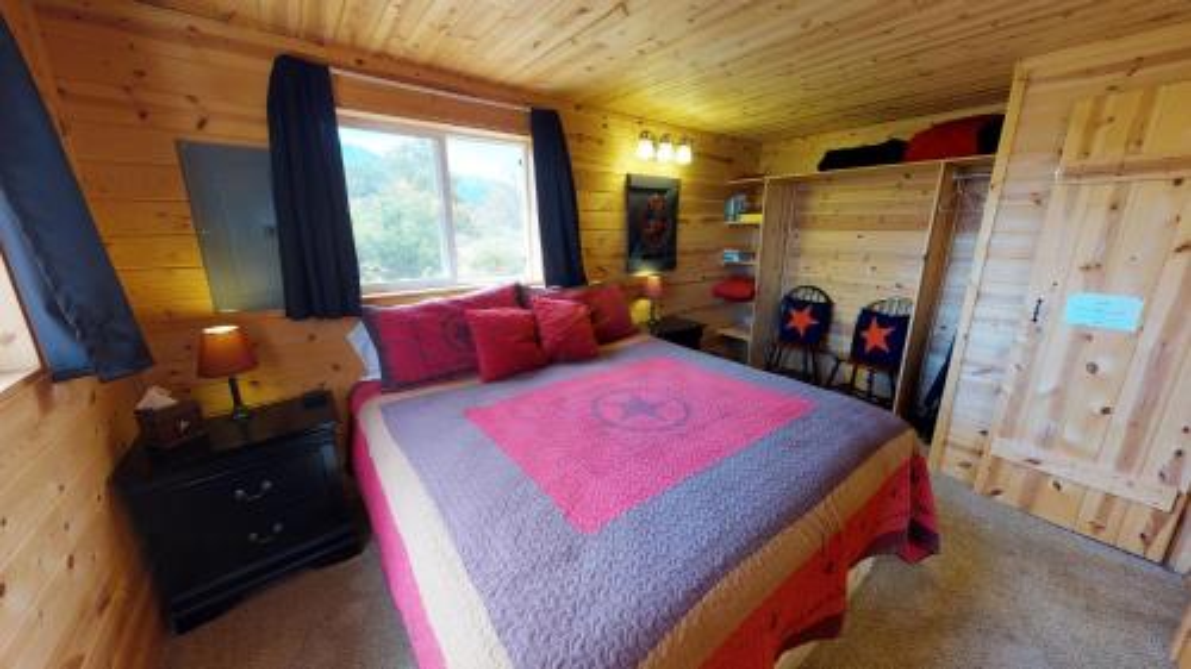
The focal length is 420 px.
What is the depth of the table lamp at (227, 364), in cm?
159.5
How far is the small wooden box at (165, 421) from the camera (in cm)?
151.4
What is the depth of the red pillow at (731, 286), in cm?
362.3
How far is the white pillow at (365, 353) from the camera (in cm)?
212.3
